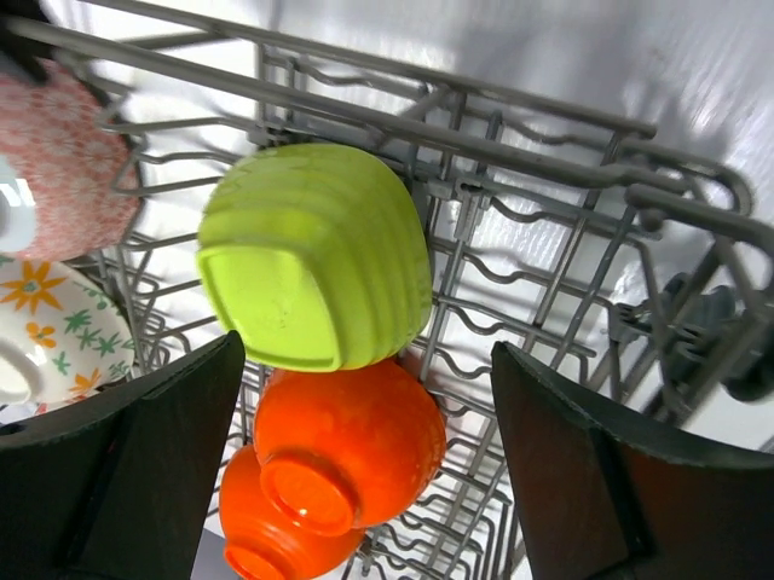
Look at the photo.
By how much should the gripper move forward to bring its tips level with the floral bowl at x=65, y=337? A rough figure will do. About 8 centimetres
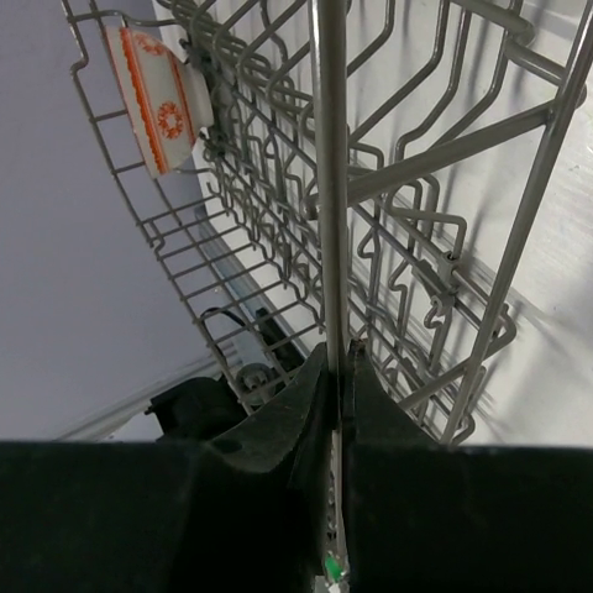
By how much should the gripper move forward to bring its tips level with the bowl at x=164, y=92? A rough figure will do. About 26 centimetres
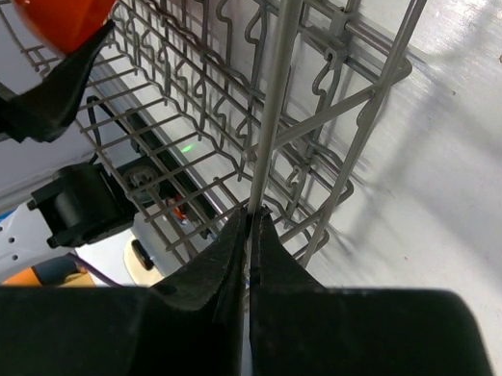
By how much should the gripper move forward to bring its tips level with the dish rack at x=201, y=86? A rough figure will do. About 18 centimetres
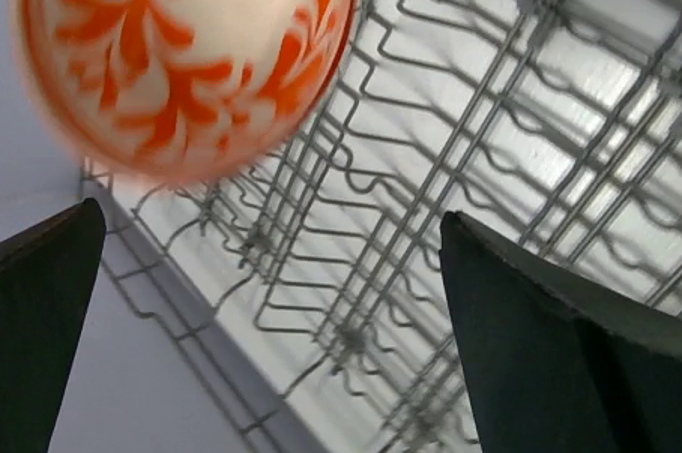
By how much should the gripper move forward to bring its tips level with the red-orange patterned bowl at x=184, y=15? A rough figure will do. About 8 centimetres
